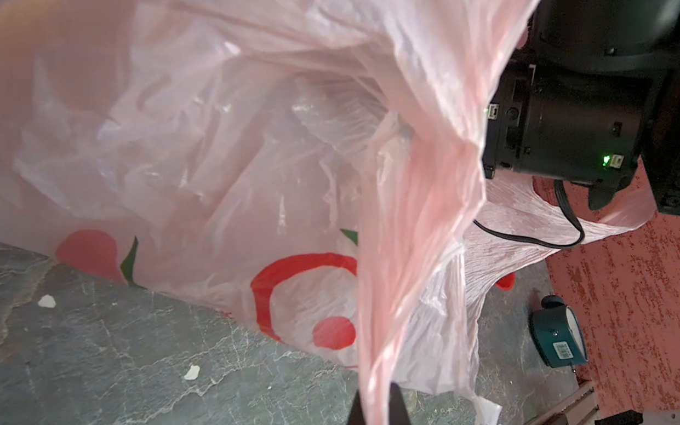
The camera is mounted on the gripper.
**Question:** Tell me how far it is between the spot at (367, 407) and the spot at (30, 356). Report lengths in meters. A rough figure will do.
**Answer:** Looks like 0.18 meters.

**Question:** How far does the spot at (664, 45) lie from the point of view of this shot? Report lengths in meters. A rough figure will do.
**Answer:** Its depth is about 0.13 meters.

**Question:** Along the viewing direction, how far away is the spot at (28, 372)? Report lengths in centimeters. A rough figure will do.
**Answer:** Approximately 18 centimeters.

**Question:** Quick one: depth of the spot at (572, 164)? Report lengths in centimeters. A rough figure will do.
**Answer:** Close to 17 centimeters.

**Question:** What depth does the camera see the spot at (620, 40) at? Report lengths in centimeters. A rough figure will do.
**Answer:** It's about 13 centimeters away.

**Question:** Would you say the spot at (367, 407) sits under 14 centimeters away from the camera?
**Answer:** yes

